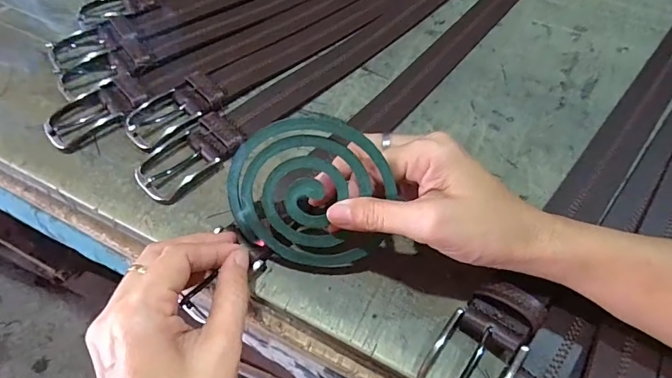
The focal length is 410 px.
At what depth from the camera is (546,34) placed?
1.382 ft

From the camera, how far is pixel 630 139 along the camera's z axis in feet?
1.12

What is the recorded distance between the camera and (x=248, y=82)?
37.1 cm

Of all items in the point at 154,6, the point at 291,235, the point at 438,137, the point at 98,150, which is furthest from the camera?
the point at 154,6

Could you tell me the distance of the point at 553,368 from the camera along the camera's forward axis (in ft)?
0.76

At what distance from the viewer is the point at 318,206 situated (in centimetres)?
24.6

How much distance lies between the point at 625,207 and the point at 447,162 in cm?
16.9

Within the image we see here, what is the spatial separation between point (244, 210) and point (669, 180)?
0.31m

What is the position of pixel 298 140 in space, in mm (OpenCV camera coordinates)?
(-21, -27, 234)

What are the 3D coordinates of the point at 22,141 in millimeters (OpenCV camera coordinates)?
(-249, -38, 329)

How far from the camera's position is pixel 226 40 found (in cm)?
40.2

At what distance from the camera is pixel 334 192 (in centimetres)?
24.3

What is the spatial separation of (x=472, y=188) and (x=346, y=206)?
2.72 inches

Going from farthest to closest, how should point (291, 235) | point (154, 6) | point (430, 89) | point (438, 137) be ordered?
point (154, 6) → point (430, 89) → point (291, 235) → point (438, 137)

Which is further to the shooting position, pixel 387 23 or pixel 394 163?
pixel 387 23

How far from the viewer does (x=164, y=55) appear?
1.244ft

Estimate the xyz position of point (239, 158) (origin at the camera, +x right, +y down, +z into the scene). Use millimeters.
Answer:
(-56, -18, 240)

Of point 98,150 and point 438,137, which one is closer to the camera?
point 438,137

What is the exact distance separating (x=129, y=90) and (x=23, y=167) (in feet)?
0.32

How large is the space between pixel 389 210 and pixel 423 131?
5.73 inches

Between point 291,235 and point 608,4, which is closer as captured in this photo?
point 291,235

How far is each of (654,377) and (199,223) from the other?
286mm

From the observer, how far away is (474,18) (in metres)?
0.43
